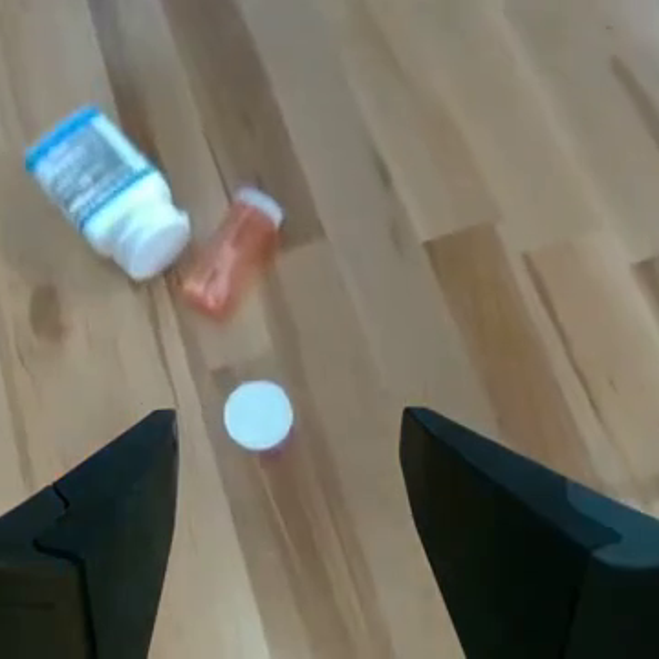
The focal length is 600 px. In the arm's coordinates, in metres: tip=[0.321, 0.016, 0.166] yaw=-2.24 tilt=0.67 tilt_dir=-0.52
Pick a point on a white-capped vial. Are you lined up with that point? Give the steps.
White-capped vial: pixel (259, 412)
Where the gripper would land, going straight down: (312, 483)
Offset right in the picture ≈ -0.019 m
Offset up in the picture ≈ 0.024 m
Picture right, in the arm's axes = (cos(yaw), sin(yaw)) = (cos(-2.24), sin(-2.24)) = (-0.620, -0.784)
Picture up, in the arm's axes = (-sin(yaw), cos(yaw)) = (0.784, -0.620)
Move = offset right * picture right + offset up * picture up = -0.019 * (-0.620, -0.784) + 0.024 * (0.784, -0.620) = (0.031, 0.000) m
New position = tip + move = (0.321, 0.016) + (0.031, 0.000) = (0.352, 0.016) m
Distance to move = sqrt(0.031^2 + 0.000^2) = 0.031 m
Lined up (within 0.02 m)? 0.031 >= 0.02, so no
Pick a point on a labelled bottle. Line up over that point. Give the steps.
Labelled bottle: pixel (108, 193)
Where the gripper would land, going straight down: (312, 483)
Offset right in the picture ≈ -0.092 m
Offset up in the picture ≈ 0.134 m
Picture right, in the arm's axes = (cos(yaw), sin(yaw)) = (cos(-2.24), sin(-2.24)) = (-0.620, -0.784)
Picture up, in the arm's axes = (-sin(yaw), cos(yaw)) = (0.784, -0.620)
Move = offset right * picture right + offset up * picture up = -0.092 * (-0.620, -0.784) + 0.134 * (0.784, -0.620) = (0.162, -0.011) m
New position = tip + move = (0.321, 0.016) + (0.162, -0.011) = (0.483, 0.005) m
Distance to move = sqrt(0.162^2 + (-0.011)^2) = 0.162 m
Lined up already (within 0.02 m)? 0.162 >= 0.02, so no
